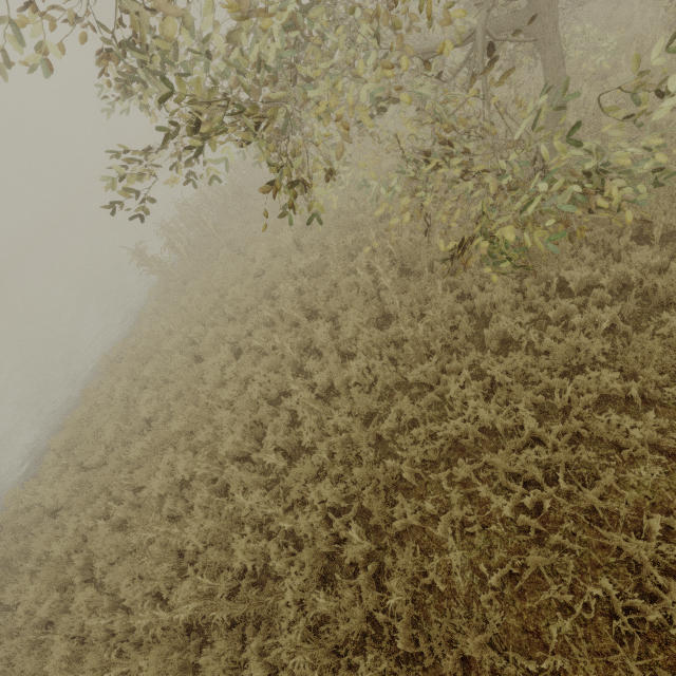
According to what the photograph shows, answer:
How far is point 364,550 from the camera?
4871mm

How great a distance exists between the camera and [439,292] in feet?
20.9

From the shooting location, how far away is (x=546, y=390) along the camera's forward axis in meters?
4.98

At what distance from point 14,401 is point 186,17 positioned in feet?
64.3

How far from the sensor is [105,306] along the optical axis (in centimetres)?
1722

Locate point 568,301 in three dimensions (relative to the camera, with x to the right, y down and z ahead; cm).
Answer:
(361, -57, 529)

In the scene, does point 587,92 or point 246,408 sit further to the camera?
point 587,92

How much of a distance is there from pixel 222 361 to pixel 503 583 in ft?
22.8

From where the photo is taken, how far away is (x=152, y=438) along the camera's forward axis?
27.3 ft

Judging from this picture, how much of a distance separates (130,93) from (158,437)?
7.09 meters

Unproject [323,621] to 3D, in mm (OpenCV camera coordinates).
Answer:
(-197, 3913, 4664)

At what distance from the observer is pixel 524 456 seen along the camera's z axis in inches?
169

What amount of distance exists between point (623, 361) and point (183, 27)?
6.31 meters

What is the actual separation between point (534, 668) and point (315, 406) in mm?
4205

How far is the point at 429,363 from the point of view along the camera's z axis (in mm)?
5500

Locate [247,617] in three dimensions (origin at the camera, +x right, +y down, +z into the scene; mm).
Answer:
(-1273, 3939, 4766)

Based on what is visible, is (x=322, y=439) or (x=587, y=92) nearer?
(x=322, y=439)

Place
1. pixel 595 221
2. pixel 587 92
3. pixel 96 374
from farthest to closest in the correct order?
pixel 96 374
pixel 587 92
pixel 595 221

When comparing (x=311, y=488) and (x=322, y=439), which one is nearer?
(x=311, y=488)

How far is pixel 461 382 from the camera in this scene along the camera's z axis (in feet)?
17.3

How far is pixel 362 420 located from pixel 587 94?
871 cm

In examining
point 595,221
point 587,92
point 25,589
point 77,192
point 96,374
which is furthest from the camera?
point 77,192

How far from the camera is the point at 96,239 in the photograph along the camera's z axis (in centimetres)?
2845
